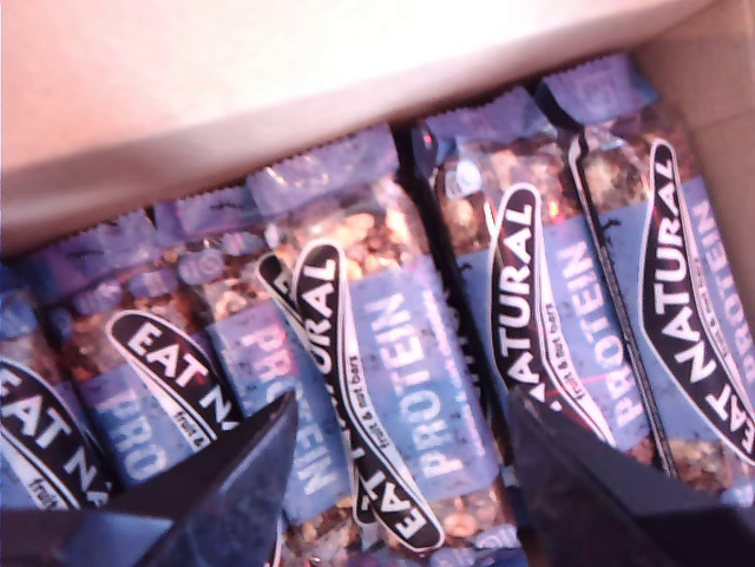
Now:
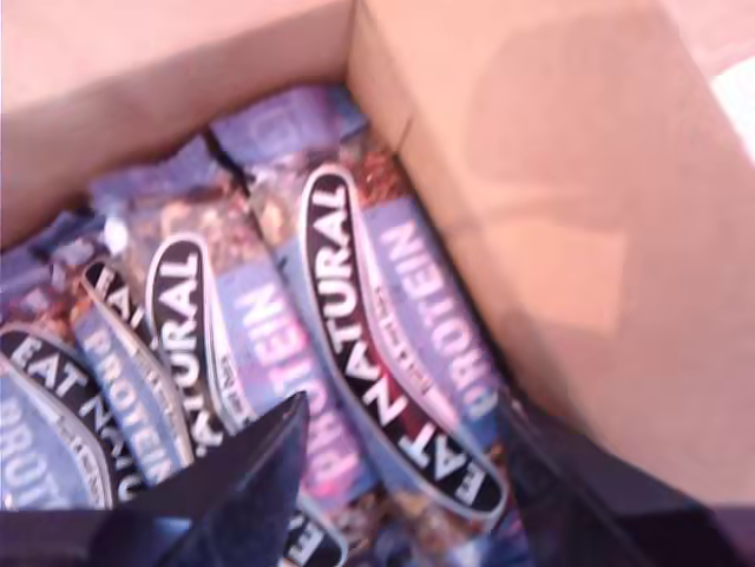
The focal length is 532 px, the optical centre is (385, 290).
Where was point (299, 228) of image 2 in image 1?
[646, 192]
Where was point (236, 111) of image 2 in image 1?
[559, 68]
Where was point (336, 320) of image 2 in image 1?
[666, 284]
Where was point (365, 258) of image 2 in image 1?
[686, 228]
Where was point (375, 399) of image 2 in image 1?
[690, 358]
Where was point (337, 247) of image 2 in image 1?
[670, 216]
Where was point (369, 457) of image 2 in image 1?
[660, 408]
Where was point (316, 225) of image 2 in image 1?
[660, 192]
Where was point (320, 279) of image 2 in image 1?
[657, 244]
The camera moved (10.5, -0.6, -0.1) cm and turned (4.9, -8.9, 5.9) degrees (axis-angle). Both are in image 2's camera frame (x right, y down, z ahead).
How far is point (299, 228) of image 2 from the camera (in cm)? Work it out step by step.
Match in image 1: (646, 192)
Lens distortion: small
Corrected for the turn = (646, 192) rotated by (-4.9, 8.9, -5.9) degrees = (742, 199)
Parallax in x = 742 - 299 = 443 px
Pixels from centre = 742 - 385 = 357 px
Depth = (focal length × move right - pixels from centre × move ahead) / parallax = (532 × 10.5 - 357 × (-0.1)) / 443 = (5586 - (-35.7)) / 443 = 5621.7 / 443 = 12.7 cm
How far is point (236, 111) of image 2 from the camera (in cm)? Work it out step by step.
Match in image 1: (559, 68)
Lens distortion: small
Corrected for the turn = (559, 68) rotated by (-4.9, 8.9, -5.9) degrees = (625, 87)
Parallax in x = 625 - 236 = 389 px
Pixels from centre = 625 - 385 = 240 px
Depth = (focal length × move right - pixels from centre × move ahead) / parallax = (532 × 10.5 - 240 × (-0.1)) / 389 = (5586 - (-24)) / 389 = 5610 / 389 = 14.4 cm
